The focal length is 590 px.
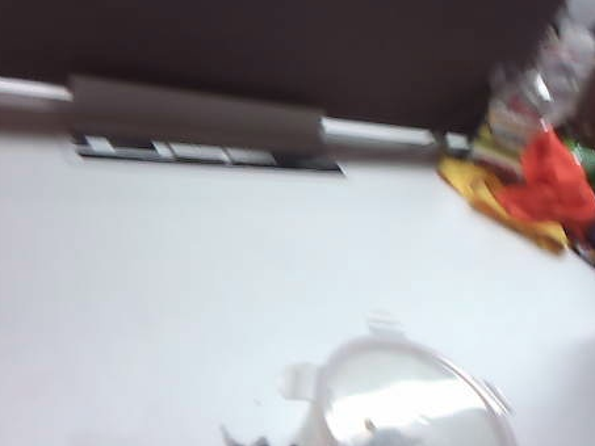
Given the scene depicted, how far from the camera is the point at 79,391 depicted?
444 mm

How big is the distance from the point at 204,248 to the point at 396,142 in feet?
1.784

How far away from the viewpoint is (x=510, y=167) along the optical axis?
0.989 metres

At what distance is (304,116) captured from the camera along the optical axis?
0.905m

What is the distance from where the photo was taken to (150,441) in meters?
0.430

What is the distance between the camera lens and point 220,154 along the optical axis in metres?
0.805

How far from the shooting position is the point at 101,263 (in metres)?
0.561

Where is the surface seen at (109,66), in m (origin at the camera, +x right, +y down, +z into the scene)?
(-0.229, -0.192, 0.753)

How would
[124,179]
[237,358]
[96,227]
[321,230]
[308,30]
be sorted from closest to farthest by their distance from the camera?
[237,358] < [96,227] < [124,179] < [321,230] < [308,30]

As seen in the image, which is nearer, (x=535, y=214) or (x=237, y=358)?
(x=237, y=358)

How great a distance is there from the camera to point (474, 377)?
0.605m

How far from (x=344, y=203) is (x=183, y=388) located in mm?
402

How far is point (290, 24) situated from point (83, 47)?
10.39 inches

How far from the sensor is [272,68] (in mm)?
851

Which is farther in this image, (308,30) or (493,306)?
(308,30)

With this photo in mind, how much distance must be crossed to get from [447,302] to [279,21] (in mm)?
428

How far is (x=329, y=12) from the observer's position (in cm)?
82.3

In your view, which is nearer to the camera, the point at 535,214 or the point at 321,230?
the point at 321,230

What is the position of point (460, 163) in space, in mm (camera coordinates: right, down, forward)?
(287, -106, 1035)

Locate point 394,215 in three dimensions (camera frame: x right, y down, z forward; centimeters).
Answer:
(13.8, -1.0, 83.6)

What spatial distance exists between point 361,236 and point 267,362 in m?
0.276

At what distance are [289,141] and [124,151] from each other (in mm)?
267

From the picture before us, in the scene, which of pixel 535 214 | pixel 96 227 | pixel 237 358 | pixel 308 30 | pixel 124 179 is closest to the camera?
pixel 237 358
